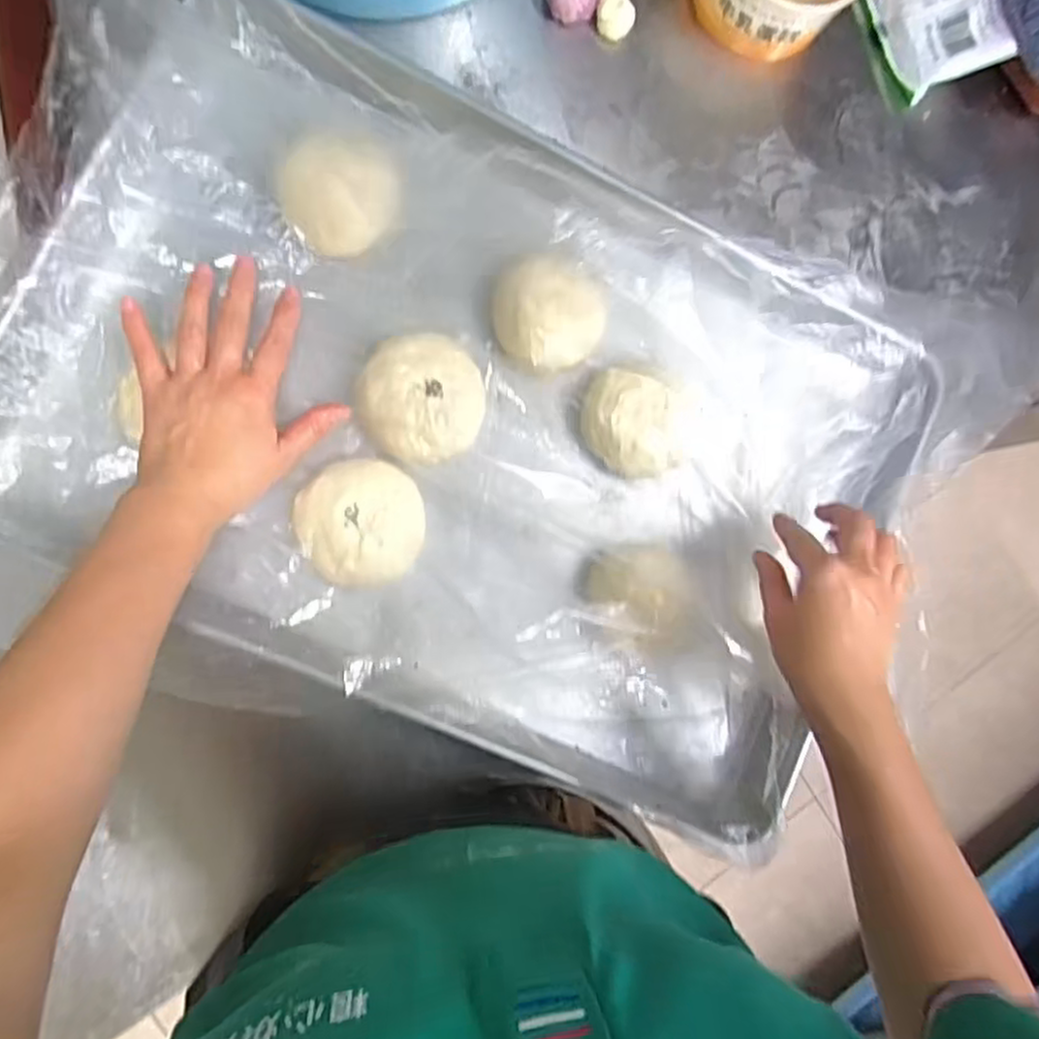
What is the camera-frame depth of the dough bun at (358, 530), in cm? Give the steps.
Edge pixels: (291, 521), (426, 521)
Real size across the view ≈ 9.3 cm
Size in pixels = 426 - 291 = 135 px
Focal length ≈ 720 px
Distance = focal length × real size / size in pixels = 720 × 9.3 / 135 = 49.6 cm
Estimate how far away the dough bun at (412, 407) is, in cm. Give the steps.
Edge pixels: (421, 332), (421, 465)
Real size across the view ≈ 9.3 cm
Size in pixels = 465 - 332 = 133 px
Distance = focal length × real size / size in pixels = 720 × 9.3 / 133 = 50.3 cm
